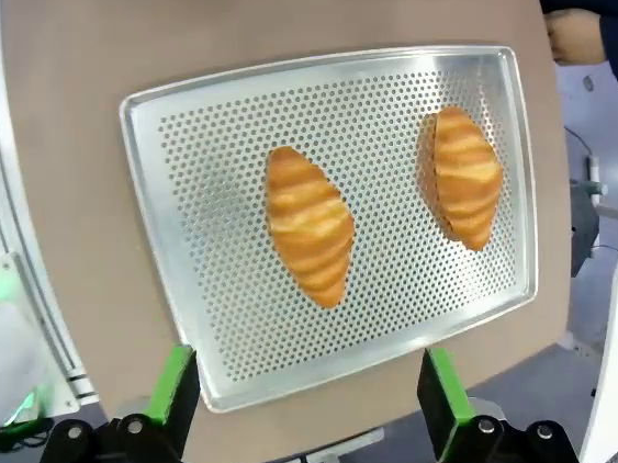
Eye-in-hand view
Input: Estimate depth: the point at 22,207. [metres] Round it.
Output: approx. 0.41 m
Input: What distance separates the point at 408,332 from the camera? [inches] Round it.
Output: approx. 16 in
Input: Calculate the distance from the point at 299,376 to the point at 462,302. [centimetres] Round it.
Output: approx. 20 cm
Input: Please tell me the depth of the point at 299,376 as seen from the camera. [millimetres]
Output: approx. 386 mm
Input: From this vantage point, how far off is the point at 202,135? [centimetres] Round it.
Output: approx. 33 cm
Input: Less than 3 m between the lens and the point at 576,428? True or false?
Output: true
